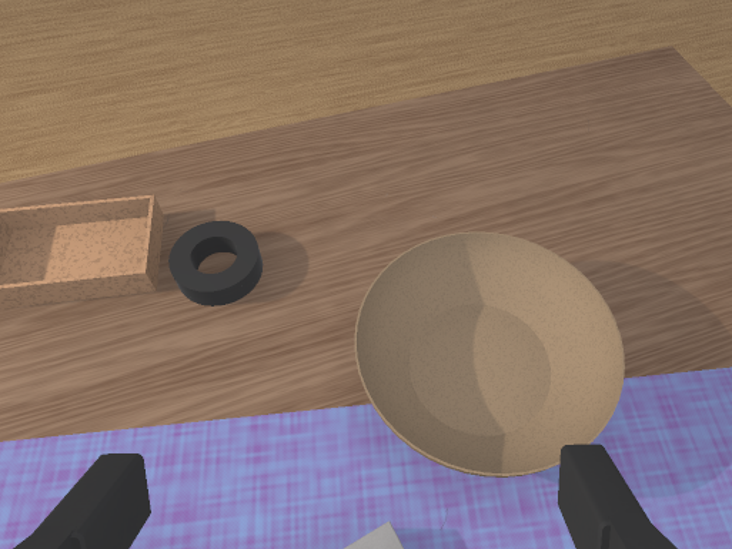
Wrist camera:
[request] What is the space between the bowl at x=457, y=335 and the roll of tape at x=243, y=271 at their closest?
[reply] 9.1 cm
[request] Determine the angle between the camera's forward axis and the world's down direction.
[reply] 34 degrees
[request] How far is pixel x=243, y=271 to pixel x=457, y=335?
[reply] 15.2 cm
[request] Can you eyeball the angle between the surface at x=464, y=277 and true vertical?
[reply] 50 degrees
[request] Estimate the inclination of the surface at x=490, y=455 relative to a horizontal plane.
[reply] 40 degrees
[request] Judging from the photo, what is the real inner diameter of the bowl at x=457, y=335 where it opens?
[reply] 15.6 cm
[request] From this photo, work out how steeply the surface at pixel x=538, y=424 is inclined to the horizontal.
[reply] 32 degrees
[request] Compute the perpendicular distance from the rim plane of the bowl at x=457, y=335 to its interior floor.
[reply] 3.9 cm
